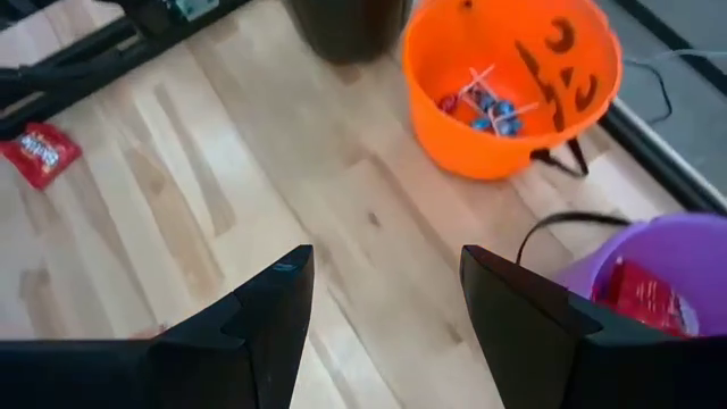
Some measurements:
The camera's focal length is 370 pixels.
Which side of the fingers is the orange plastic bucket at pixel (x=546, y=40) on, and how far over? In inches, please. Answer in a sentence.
The left/right gap between the gripper fingers and the orange plastic bucket at pixel (x=546, y=40) measures 6.9 inches to the right.
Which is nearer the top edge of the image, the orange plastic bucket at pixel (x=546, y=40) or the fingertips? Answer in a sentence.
The orange plastic bucket at pixel (x=546, y=40) is nearer the top of the image than the fingertips.
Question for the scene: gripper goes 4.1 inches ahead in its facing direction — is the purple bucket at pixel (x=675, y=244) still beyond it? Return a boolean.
true
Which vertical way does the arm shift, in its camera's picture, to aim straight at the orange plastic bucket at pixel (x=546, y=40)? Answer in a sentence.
The gripper, to aim squarely at the orange plastic bucket at pixel (x=546, y=40), must move in the image up.
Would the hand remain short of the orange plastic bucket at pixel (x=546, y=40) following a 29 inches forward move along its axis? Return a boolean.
false
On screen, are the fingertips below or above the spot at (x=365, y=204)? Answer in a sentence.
The fingertips appear below the spot at (x=365, y=204) in the picture.
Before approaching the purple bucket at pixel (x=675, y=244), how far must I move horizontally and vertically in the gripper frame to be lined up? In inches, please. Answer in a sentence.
It's 9.3 inches to the right and 3.1 inches down in the gripper's frame.
